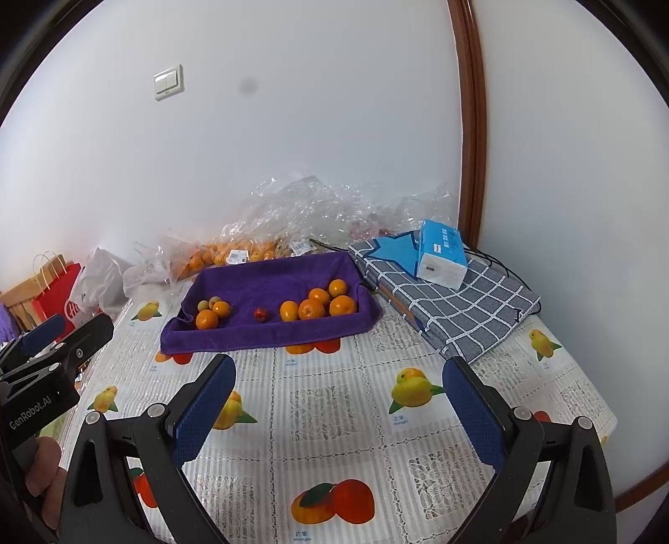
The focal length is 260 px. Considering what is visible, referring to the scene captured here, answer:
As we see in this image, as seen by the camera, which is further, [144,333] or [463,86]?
[463,86]

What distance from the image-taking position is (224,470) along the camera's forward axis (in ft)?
0.70

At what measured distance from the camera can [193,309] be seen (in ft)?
1.42

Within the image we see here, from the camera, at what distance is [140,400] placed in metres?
0.28

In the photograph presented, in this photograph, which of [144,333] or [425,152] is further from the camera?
[425,152]

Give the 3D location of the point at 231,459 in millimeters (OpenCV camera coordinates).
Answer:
(-123, 199, 225)

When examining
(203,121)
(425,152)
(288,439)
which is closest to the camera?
(288,439)

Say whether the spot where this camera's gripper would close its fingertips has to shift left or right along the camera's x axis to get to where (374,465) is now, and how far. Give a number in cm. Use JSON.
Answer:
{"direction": "right", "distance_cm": 3.6}

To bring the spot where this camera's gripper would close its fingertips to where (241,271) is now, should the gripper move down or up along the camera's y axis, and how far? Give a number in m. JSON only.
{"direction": "up", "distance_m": 0.064}

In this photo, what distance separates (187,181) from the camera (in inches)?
22.01

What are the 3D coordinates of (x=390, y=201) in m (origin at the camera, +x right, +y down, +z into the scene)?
(0.139, -0.223, 0.660)

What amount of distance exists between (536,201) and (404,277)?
1.245ft

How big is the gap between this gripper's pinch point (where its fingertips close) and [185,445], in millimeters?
87

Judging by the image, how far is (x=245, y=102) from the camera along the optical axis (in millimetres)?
482

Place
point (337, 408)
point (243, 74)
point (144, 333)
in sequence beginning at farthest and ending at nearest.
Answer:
point (243, 74) > point (144, 333) > point (337, 408)

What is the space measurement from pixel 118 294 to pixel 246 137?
1.894ft

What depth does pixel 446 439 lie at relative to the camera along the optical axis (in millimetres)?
233

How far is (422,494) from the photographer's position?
0.18 meters

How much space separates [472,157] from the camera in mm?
587

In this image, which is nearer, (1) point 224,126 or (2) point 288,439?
(2) point 288,439

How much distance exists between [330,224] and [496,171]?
0.47 metres

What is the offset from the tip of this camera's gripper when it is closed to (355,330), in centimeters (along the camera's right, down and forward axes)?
(2.3, 3.2, 25.3)

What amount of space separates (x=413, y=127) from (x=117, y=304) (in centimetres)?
97.5

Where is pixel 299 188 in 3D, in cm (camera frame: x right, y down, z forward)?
(-10.0, -24.3, 61.4)

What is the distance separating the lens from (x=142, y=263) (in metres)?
0.45

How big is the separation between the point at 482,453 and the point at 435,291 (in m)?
0.39

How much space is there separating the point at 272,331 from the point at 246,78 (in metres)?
0.59
